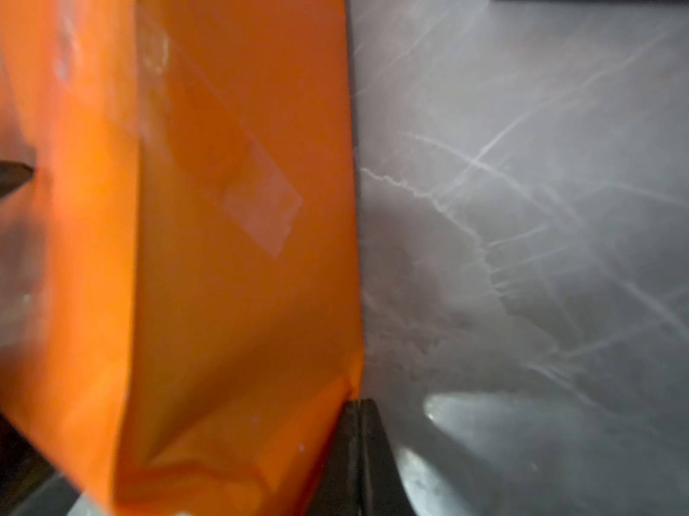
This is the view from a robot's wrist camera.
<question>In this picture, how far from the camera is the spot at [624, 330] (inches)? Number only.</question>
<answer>2.5</answer>
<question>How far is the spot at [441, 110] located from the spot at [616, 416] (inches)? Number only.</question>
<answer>3.4</answer>
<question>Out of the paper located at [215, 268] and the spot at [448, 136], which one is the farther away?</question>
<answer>spot at [448, 136]</answer>
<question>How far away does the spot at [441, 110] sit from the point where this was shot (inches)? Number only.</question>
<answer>3.4</answer>
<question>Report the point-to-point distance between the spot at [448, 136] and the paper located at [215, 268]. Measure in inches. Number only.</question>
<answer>2.9</answer>
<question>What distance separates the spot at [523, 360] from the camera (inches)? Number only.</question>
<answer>3.0</answer>
